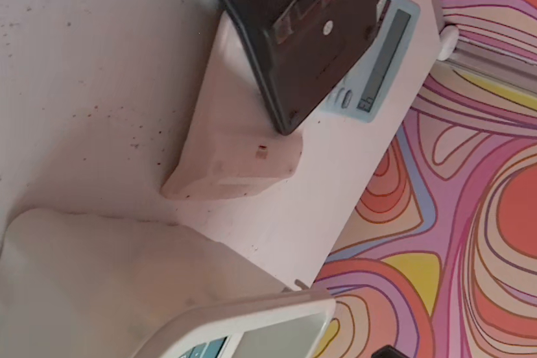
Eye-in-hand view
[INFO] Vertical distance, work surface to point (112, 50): 0.0 cm
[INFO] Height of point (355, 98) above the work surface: 2.8 cm
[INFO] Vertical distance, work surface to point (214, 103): 2.8 cm
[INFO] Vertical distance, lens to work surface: 22.4 cm
